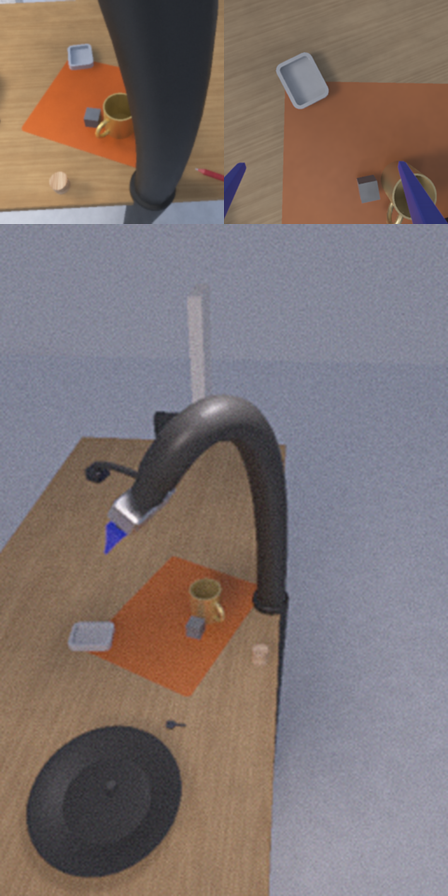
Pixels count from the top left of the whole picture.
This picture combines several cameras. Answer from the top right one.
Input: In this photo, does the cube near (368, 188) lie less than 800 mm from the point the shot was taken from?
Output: Yes
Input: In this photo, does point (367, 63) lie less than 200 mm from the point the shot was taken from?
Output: No
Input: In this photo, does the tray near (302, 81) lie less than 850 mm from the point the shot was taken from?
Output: Yes
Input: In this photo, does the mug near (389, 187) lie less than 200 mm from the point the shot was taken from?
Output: No
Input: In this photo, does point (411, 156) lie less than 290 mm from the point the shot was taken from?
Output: No
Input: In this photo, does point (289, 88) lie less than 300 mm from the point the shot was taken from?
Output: No
